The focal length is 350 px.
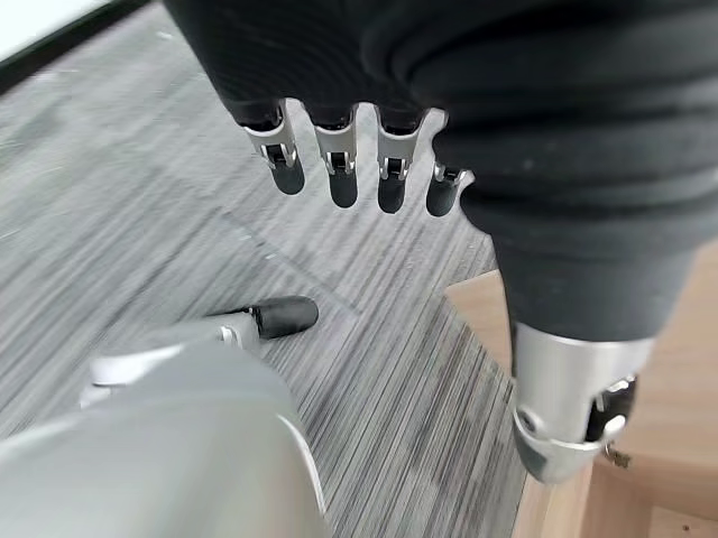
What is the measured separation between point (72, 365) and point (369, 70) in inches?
22.89

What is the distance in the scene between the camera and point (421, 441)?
66.1cm

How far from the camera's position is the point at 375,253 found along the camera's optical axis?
2.319 feet

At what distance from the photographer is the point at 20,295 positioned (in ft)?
1.522

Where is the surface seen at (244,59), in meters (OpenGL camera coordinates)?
(-0.026, 0.048, -0.074)

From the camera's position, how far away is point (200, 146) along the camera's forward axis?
0.603 m

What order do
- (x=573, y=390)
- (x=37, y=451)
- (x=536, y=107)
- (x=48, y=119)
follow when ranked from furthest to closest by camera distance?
(x=48, y=119)
(x=37, y=451)
(x=573, y=390)
(x=536, y=107)

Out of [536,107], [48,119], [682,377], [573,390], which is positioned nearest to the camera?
[536,107]

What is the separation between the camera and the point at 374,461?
61.4cm

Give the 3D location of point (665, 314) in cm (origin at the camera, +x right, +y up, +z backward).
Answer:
(5.1, -0.4, -6.1)

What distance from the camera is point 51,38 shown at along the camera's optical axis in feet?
1.704

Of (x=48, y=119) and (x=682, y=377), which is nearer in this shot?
(x=682, y=377)

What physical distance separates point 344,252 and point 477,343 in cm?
35.2

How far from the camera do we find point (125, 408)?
212mm

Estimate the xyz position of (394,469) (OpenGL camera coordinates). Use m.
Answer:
(0.049, -0.321, -0.627)

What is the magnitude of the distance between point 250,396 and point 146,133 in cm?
52.2

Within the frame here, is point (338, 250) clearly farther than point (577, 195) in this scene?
Yes

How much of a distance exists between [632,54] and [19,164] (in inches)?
28.00

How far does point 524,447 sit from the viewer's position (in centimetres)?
10.6

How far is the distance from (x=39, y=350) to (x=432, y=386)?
2.022 ft

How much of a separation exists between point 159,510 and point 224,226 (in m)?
0.499

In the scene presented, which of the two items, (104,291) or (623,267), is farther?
(104,291)

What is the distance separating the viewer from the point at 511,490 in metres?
0.723
